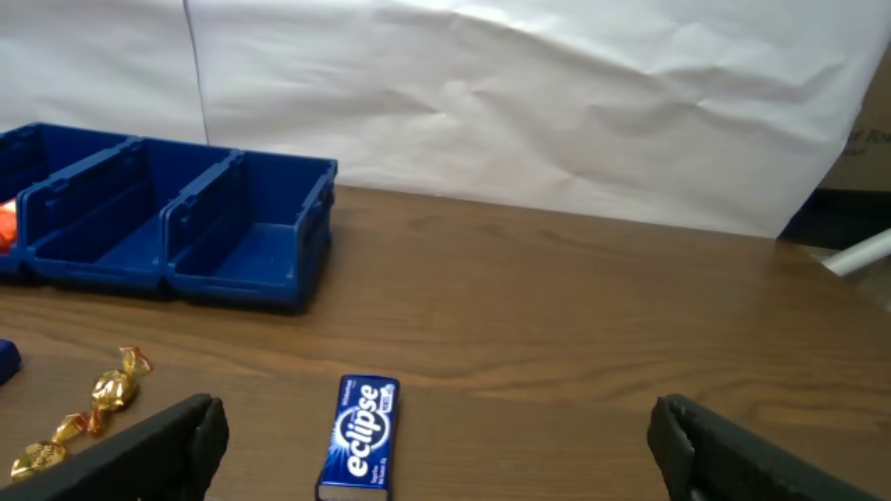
Which sideways direction, as seen in the image, moves the gripper away from the blue tray located at (162, 215)? right
Which lateral direction increases the gripper's distance from the blue mint box located at (357, 472)? right
Hey, in this wrist-cam shot, is the blue tray located at (162, 215) down or up from the blue mint box located at (357, 472)? up
